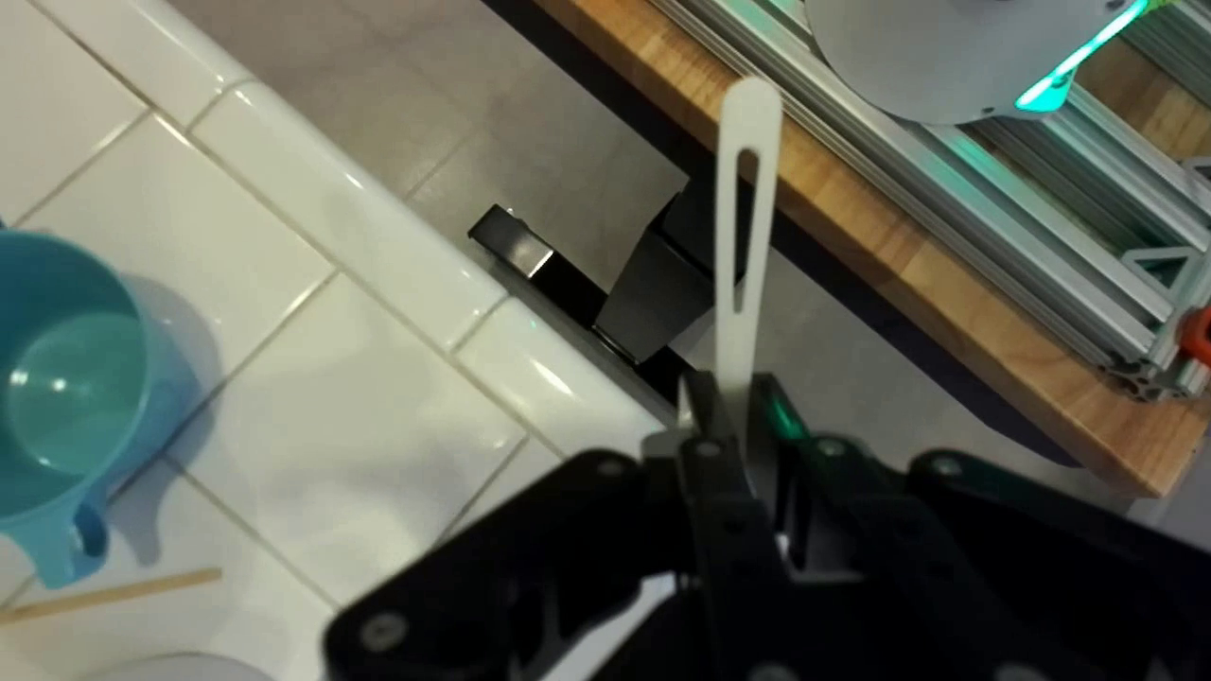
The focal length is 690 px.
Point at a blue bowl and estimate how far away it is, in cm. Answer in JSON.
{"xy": [76, 379], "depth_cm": 28.4}
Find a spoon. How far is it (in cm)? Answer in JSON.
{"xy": [737, 341], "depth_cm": 16.7}
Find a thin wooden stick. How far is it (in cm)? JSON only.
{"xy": [118, 593], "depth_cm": 27.8}
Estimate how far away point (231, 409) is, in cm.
29.5
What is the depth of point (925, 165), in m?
0.391
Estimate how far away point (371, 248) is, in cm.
31.2
